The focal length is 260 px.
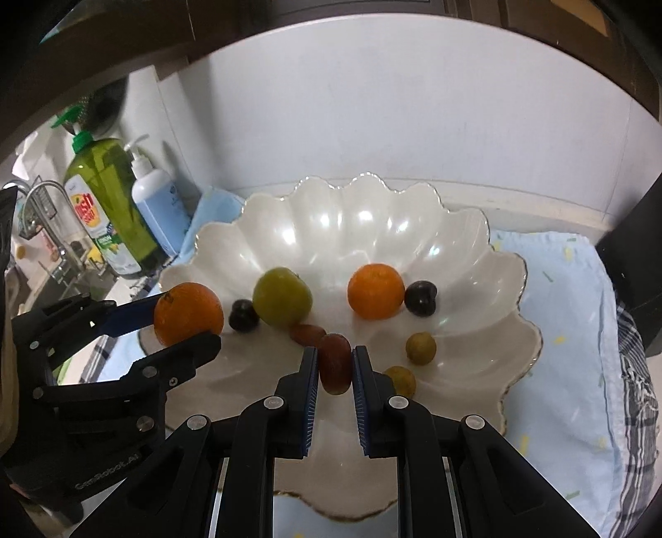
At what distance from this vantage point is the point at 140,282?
304 millimetres

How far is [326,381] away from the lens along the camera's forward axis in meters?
0.12

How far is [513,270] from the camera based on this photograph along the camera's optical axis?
0.14m

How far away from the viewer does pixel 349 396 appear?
6.51 inches

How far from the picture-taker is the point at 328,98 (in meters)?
0.20

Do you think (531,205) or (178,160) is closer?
(531,205)

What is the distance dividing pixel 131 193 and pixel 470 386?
16.48 inches

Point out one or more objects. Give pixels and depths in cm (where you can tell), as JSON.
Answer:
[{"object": "green fruit", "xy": [282, 297], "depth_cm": 18.4}, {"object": "dark red oblong fruit", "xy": [334, 362], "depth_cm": 11.7}, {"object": "scalloped white bowl", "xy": [468, 231], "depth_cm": 18.9}, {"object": "dish soap bottle", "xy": [101, 207]}, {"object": "light-blue cloth", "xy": [563, 331]}]

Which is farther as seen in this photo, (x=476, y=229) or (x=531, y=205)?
(x=531, y=205)

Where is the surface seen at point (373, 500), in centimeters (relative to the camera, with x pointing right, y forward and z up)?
(1.6, 7.6, -8.9)

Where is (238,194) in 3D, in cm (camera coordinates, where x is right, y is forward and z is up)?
(-12.9, 31.0, 12.1)

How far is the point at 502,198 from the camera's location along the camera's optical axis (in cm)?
23.7

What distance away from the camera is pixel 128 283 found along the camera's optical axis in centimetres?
31.7

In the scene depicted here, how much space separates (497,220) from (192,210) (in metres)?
0.41

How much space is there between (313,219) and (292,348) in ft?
0.45

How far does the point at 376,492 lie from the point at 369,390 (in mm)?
52

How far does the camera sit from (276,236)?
264 millimetres

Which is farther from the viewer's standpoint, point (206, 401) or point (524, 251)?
point (524, 251)
